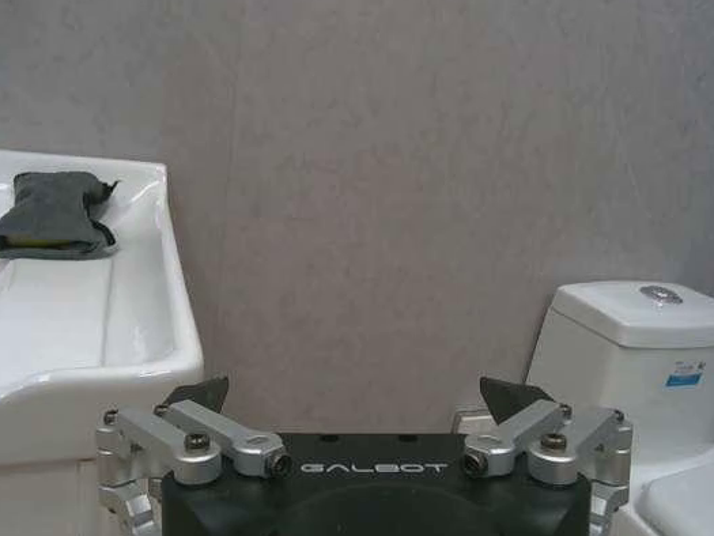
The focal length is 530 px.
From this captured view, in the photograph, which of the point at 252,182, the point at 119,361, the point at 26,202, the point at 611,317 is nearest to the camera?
the point at 119,361

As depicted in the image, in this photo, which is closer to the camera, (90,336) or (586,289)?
(90,336)

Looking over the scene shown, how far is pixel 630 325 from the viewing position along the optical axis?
2.628 feet

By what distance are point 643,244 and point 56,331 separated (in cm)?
94.6

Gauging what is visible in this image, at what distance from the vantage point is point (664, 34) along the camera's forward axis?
83.1cm

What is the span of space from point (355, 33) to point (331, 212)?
23.4 centimetres

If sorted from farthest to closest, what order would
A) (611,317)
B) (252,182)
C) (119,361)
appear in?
(611,317) > (252,182) > (119,361)

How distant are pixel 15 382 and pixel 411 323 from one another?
2.179ft

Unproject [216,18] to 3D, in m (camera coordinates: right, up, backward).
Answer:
(-0.163, 0.291, -0.605)

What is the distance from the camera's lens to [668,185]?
93.9 cm

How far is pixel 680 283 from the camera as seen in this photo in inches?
40.60

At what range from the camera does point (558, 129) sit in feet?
2.70

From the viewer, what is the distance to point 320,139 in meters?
0.70

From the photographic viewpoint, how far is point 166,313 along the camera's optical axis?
1.104ft

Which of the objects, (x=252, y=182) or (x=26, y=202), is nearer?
(x=26, y=202)

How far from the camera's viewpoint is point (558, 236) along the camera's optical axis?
0.89 metres

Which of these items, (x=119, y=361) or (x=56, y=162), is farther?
(x=56, y=162)

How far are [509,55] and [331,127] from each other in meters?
0.28

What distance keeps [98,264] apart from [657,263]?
94.2 centimetres

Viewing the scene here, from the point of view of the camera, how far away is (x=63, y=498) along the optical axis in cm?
25.2

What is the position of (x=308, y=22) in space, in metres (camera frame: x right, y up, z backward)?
(-0.060, 0.301, -0.642)

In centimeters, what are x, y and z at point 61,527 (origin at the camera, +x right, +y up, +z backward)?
(-14.8, -13.0, -25.8)

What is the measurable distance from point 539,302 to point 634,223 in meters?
0.22
